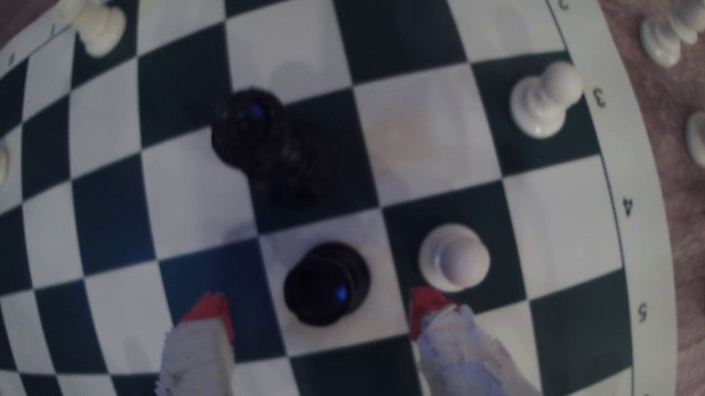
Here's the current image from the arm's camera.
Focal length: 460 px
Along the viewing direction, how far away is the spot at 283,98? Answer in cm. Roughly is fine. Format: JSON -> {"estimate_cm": 14}
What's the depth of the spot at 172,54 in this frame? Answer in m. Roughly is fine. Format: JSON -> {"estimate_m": 0.14}
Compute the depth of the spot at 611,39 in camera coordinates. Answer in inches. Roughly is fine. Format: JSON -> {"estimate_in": 5}
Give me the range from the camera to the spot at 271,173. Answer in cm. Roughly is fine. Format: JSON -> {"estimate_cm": 10}
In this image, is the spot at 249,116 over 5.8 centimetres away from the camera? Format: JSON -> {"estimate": true}
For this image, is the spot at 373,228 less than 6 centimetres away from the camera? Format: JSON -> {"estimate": false}
